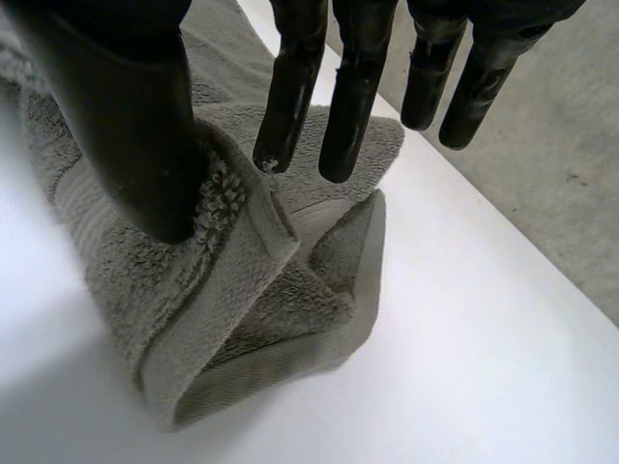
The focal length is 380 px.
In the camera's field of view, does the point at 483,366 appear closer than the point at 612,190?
Yes

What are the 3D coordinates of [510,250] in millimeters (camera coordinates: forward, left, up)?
(538, -289, -31)

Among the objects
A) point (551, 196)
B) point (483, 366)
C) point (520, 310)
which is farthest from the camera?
point (551, 196)

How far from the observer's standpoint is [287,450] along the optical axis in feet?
0.752

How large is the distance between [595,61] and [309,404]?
0.572 meters

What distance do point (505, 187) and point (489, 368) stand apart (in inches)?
14.01

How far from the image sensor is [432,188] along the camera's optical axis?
1.757 ft

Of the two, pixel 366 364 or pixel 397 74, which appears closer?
pixel 366 364

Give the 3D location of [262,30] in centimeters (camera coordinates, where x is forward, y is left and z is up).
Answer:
(56.0, 6.4, 29.4)

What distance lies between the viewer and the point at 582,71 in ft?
1.685

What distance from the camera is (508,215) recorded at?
0.611 m

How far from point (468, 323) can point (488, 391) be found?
0.069 metres

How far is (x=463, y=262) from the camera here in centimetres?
45.3

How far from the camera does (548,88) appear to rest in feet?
1.766

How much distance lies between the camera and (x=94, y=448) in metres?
0.193

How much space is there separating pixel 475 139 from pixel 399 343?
1.376ft

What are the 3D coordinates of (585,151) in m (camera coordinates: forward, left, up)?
(0.536, -0.397, 0.110)

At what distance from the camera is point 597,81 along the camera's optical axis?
1.669 ft

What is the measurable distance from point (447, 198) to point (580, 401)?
279 mm

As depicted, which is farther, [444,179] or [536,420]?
[444,179]

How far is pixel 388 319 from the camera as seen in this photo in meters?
0.335

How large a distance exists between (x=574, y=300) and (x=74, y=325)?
611 millimetres

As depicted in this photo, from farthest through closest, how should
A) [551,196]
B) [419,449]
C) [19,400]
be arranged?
[551,196] → [419,449] → [19,400]
